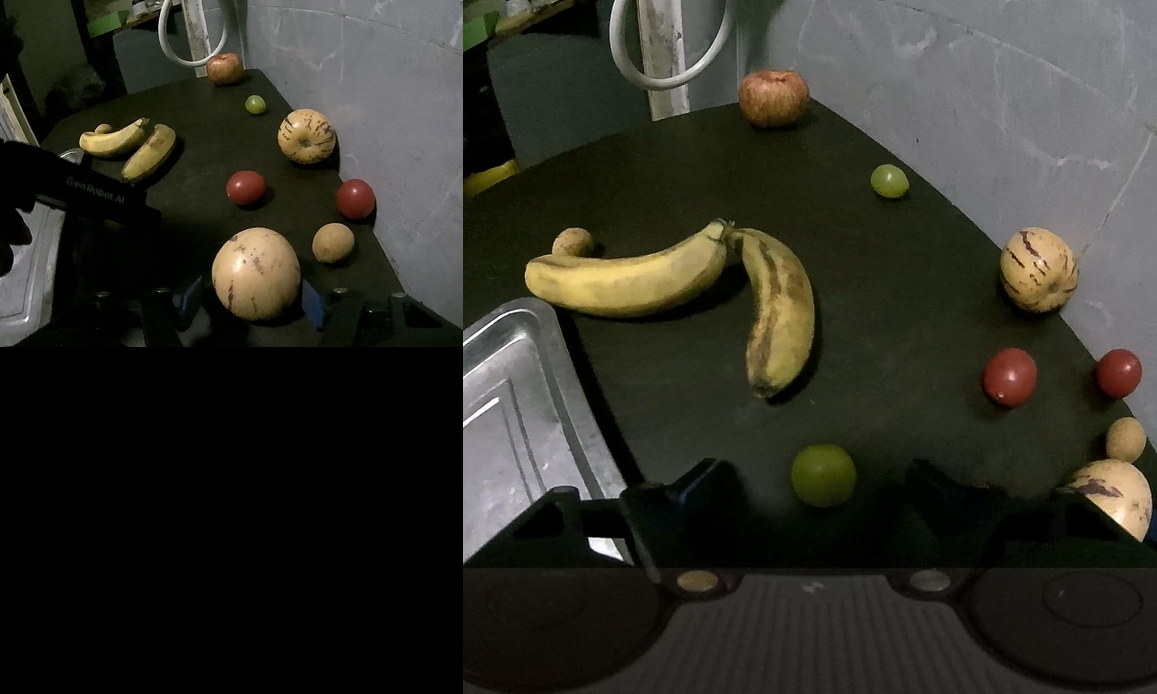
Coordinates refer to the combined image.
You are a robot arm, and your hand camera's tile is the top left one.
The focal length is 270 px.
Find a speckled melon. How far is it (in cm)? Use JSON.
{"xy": [255, 273], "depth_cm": 13.2}
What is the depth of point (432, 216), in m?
0.13
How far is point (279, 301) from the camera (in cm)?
13.5
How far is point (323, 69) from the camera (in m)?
0.23
